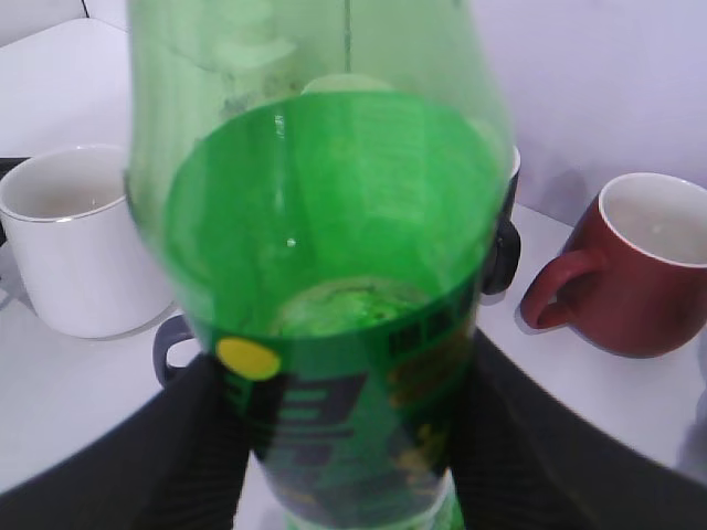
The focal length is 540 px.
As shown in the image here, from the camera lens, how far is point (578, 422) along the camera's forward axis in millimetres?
78

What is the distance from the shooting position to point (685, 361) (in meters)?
0.278

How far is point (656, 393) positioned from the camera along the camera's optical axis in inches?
10.43

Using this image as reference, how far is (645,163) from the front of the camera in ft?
0.998

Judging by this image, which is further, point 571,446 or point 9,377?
point 9,377

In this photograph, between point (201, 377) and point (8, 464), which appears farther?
point (8, 464)

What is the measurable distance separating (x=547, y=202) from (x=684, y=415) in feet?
0.484

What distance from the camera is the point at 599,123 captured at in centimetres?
30.9

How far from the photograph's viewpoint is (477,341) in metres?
0.104

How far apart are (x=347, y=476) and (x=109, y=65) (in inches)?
18.09

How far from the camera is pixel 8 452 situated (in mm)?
239

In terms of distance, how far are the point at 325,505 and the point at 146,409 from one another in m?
0.041

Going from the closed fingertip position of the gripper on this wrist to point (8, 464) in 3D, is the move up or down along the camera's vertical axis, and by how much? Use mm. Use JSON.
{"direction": "down", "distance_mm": 70}

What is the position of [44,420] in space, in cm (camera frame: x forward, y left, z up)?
(25.0, 14.2, -8.0)

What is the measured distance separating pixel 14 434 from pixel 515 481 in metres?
0.254

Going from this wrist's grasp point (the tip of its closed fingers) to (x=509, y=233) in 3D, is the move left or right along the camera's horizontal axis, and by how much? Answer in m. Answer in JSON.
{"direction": "right", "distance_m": 0.075}

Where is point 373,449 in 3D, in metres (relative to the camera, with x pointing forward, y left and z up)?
(0.093, -0.003, -0.035)

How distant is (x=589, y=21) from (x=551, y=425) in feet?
0.889

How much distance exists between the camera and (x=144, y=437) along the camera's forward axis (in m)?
0.075

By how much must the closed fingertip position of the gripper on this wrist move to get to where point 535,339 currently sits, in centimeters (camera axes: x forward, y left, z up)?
(16.4, -9.5, -2.4)

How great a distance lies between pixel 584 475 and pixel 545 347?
0.755 ft

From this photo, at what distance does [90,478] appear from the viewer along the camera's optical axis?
6.5cm

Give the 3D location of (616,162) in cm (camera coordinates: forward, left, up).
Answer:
(31.5, -15.0, 4.7)

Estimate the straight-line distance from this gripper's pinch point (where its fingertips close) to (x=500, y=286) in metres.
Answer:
0.172

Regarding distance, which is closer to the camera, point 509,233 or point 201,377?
point 201,377
